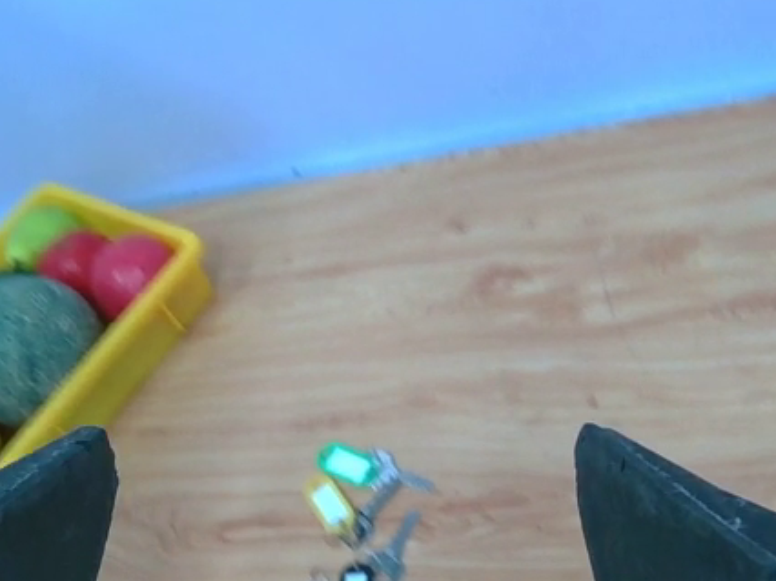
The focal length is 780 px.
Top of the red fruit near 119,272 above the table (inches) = 3
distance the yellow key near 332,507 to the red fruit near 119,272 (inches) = 10
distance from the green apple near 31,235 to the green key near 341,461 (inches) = 15
